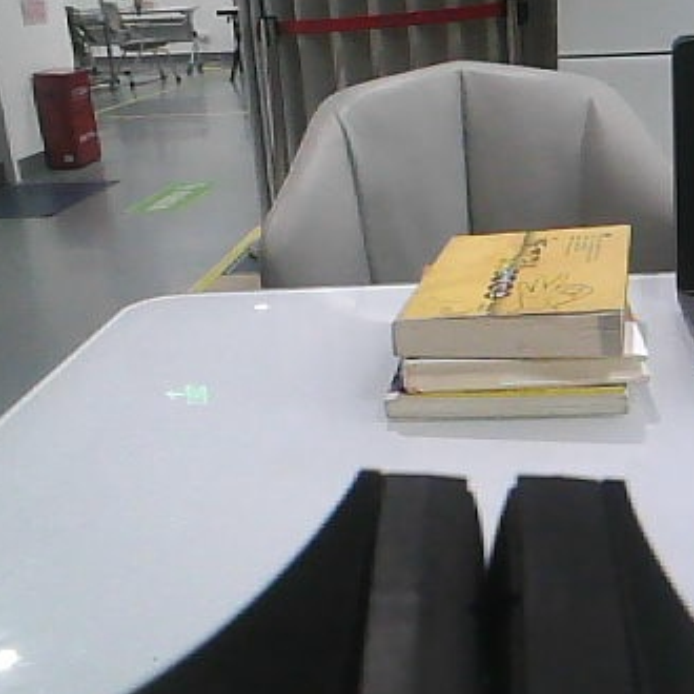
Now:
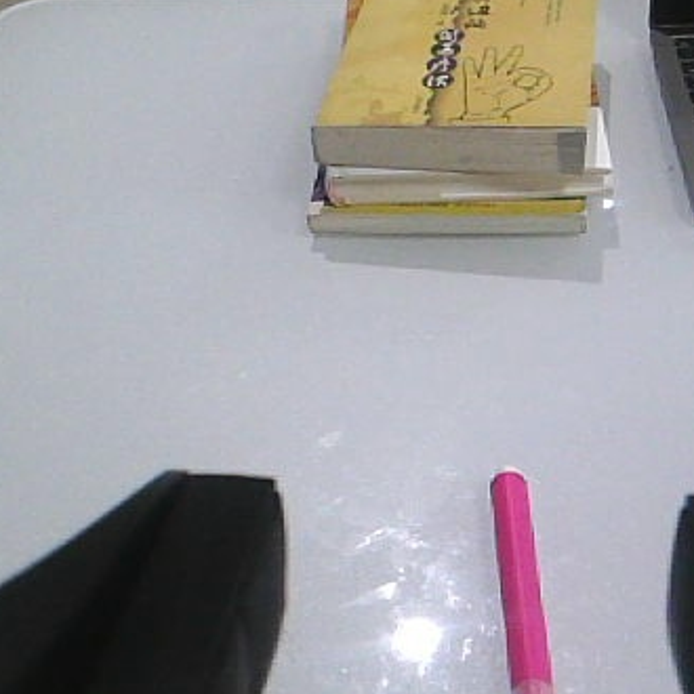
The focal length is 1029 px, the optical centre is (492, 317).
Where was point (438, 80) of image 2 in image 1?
[498, 294]
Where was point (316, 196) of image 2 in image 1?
[393, 388]
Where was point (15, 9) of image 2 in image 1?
[140, 304]
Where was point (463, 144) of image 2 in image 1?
[519, 330]
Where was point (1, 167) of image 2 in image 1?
[123, 389]
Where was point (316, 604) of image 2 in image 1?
hidden
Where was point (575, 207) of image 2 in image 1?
[617, 391]
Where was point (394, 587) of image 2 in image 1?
hidden
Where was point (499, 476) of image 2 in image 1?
hidden
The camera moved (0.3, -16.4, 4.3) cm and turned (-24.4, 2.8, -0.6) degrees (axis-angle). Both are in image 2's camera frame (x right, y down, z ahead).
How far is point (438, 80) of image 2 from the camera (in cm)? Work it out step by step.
Same point in image 1: (498, 294)
Lens distortion: small
Corrected for the turn = (498, 294) rotated by (24.4, -2.8, 0.6) degrees = (448, -178)
Disparity in y = -178 - 80 = -258 px
Pixels from centre = -178 - 317 = -495 px
Depth = (focal length * move down - pixels from centre * move ahead) / disparity = (1029 * (-16.4) - (-495) * 4.3) / (-258) = (-16875.6 - (-2128.5)) / (-258) = -14747.1 / (-258) = 57.2 cm
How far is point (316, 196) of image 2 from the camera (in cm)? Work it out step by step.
Same point in image 1: (393, 388)
Lens distortion: small
Corrected for the turn = (393, 388) rotated by (24.4, -2.8, 0.6) degrees = (335, -69)
Disparity in y = -69 - 196 = -265 px
Pixels from centre = -69 - 317 = -386 px
Depth = (focal length * move down - pixels from centre * move ahead) / disparity = (1029 * (-16.4) - (-386) * 4.3) / (-265) = (-16875.6 - (-1659.8)) / (-265) = -15215.8 / (-265) = 57.4 cm
